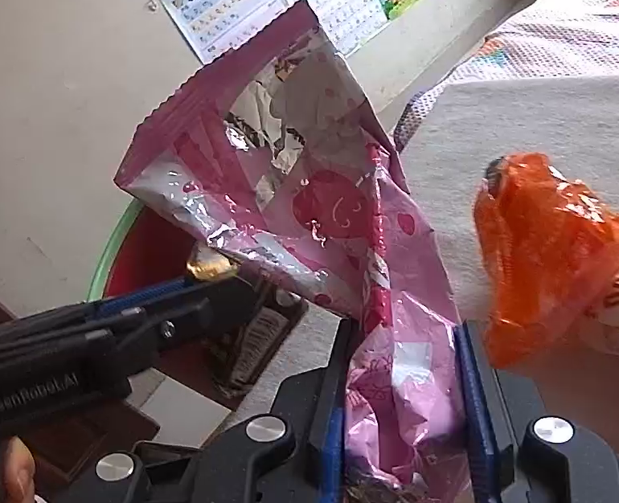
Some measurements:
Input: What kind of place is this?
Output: It looks like an indoor room with a pale wall and a grey cloth-covered surface.
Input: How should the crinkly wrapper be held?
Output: Grip it gently but firmly, without tearing it.
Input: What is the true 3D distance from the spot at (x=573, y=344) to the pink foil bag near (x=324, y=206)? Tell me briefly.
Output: Close to 0.163m.
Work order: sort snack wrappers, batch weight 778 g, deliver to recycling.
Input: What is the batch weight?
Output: 778 g.
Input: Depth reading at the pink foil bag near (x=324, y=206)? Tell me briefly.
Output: About 0.126m.
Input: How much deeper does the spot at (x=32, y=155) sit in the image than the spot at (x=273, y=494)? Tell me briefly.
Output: Depth difference is 1.240m.
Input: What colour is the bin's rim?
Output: Green.
